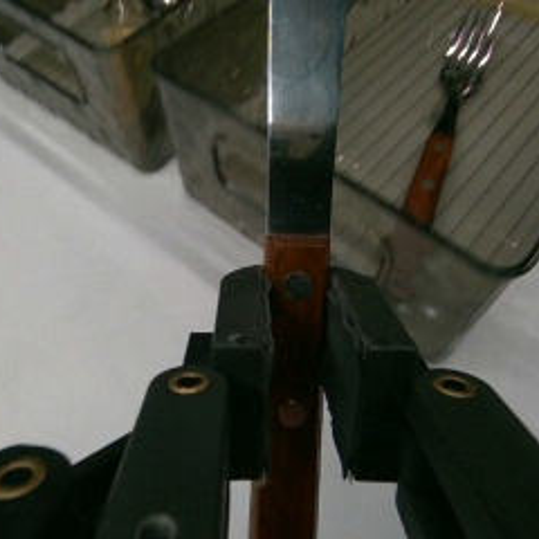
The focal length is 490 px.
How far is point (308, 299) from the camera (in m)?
0.091
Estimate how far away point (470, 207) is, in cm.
23.8
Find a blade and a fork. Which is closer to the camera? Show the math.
Blade: at (306, 48), depth ≈ 8.1 cm
Fork: at (468, 55), depth ≈ 28.9 cm
Comparison: 8.1 < 28.9
Closer: blade
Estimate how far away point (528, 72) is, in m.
0.284
